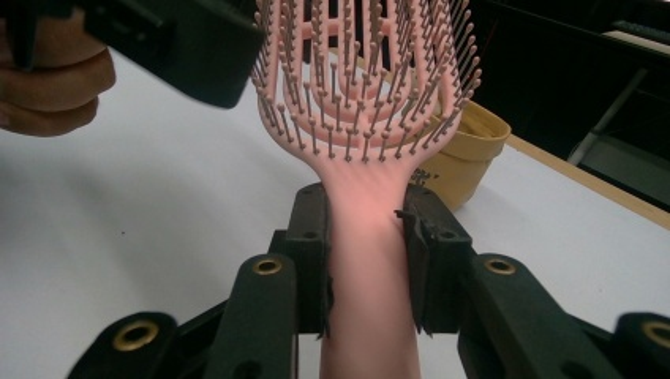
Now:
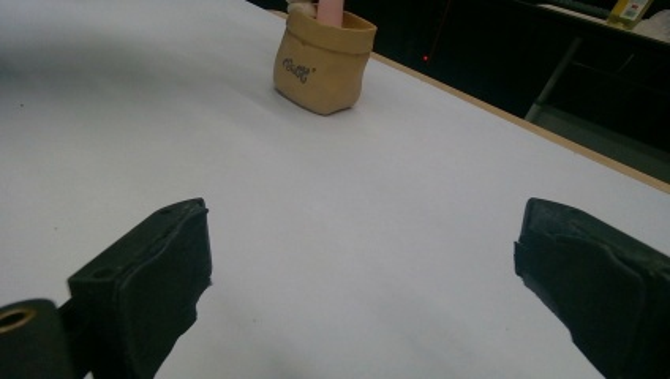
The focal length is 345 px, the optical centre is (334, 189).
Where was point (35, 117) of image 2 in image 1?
[140, 250]
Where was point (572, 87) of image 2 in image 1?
[635, 117]
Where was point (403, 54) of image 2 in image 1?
hidden
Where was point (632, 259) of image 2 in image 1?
on the gripper
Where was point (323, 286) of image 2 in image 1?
out of view
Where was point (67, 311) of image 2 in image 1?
on the gripper
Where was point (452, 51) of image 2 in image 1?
[499, 72]
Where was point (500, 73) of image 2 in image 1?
[551, 98]
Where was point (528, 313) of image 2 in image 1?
out of view
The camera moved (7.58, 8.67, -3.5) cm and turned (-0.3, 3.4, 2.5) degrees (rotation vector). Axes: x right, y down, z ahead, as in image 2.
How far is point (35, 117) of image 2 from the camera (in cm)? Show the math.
Match in image 1: (140, 250)
Lens distortion: small
Corrected for the turn = (140, 250) rotated by (0.3, -3.4, -2.5) degrees = (115, 259)
Parallax in y = 259 - 117 = 142 px
Pixels from centre = 259 - 189 = 70 px
Depth = (focal length · move down - pixels from centre · move ahead) / parallax = (345 · 8.67 - 70 · (-3.5)) / 142 = (2991.15 - (-245)) / 142 = 3236.15 / 142 = 22.8 cm
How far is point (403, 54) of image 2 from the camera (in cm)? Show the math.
Match in image 1: hidden, so can't triangulate
Depth ≈ 192.7 cm
